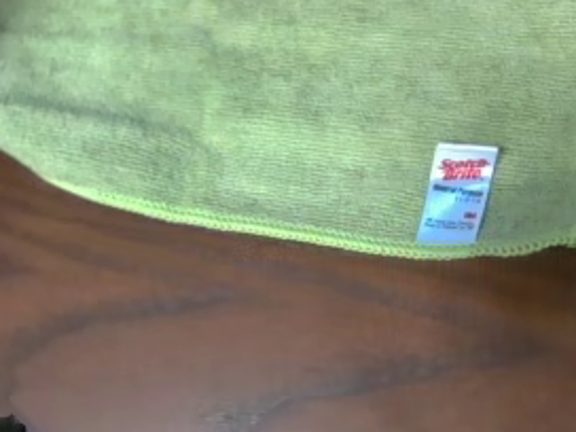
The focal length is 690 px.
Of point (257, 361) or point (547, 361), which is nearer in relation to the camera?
point (547, 361)

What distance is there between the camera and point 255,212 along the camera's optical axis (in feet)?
0.819

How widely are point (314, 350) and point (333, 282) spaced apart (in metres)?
0.024

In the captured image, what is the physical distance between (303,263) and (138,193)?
6.7 cm

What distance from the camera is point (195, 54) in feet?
0.895

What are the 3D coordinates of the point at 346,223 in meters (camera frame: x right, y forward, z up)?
(0.021, 0.240, -0.003)

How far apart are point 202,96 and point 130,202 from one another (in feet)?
0.158

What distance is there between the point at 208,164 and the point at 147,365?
76 mm

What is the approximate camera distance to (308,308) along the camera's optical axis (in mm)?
242

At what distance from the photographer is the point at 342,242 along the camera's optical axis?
23.8 centimetres

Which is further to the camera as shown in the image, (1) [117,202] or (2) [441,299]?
(1) [117,202]

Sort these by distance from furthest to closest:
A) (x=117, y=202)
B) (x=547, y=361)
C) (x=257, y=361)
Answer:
(x=117, y=202) → (x=257, y=361) → (x=547, y=361)

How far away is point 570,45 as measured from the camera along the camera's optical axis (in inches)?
9.23

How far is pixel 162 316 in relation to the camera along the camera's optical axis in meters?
0.255

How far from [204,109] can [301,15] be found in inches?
2.03

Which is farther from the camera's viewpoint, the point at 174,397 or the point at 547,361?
the point at 174,397

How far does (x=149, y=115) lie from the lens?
0.885ft

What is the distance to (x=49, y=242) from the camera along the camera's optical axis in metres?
0.275

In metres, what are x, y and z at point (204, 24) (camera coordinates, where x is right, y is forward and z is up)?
(-0.032, 0.275, 0.075)

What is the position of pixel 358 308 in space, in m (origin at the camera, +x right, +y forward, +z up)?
(0.025, 0.237, -0.032)

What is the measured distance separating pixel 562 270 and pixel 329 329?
82 millimetres

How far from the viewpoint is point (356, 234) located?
0.238 m

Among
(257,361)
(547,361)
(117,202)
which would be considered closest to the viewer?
(547,361)
